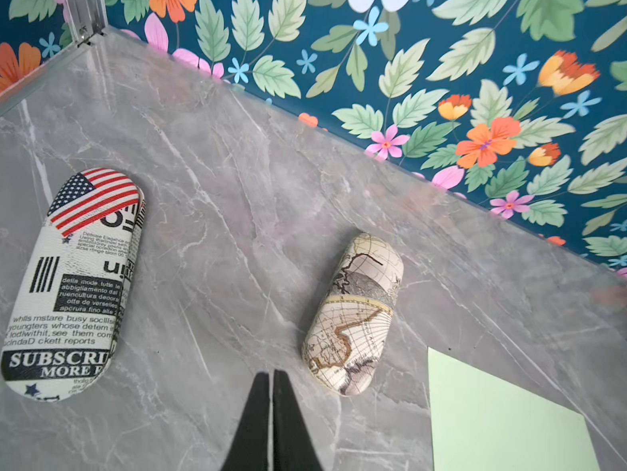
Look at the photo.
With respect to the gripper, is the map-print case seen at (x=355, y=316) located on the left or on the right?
Right
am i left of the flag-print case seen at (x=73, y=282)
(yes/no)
No
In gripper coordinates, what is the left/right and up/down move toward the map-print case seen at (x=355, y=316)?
Right 7.0 centimetres, down 8.1 centimetres
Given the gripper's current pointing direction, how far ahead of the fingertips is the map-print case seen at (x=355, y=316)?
11.7 centimetres
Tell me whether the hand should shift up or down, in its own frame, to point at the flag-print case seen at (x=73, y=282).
Down
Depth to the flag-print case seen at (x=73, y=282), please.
18.4 centimetres
